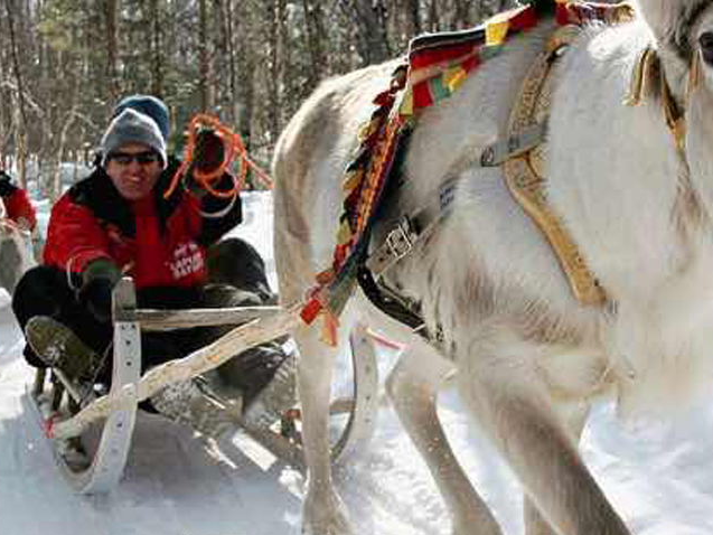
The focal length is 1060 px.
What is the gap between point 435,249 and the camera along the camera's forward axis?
9.70 feet

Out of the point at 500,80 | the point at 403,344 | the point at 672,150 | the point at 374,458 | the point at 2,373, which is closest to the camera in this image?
the point at 672,150

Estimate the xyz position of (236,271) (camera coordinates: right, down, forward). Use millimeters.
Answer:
(-635, 19, 5779)

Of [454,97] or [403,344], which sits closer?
[454,97]

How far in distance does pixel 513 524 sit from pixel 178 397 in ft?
5.42

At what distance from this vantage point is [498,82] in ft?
9.76

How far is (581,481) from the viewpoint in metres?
2.44

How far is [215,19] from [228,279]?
25.7m

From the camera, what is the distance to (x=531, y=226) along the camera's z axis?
2571 mm

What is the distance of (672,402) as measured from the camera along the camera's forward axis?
99.5 inches

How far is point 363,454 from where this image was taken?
16.1 ft

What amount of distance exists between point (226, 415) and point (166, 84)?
25.9 meters

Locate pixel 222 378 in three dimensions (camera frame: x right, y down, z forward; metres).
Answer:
(-0.60, 0.51, 4.92)

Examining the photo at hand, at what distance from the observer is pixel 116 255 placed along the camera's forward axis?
5504 mm

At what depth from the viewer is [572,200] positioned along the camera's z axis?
2.50 metres

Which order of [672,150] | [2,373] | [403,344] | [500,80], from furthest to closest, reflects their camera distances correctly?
[2,373] > [403,344] > [500,80] > [672,150]

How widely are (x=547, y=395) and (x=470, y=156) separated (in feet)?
2.30

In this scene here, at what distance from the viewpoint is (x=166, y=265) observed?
5541 mm

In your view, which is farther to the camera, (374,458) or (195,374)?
(374,458)

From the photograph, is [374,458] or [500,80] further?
[374,458]

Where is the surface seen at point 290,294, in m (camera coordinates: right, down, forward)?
(-0.28, 0.12, 4.57)

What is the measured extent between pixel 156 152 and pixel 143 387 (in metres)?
1.66

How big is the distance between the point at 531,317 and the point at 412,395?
1.51m
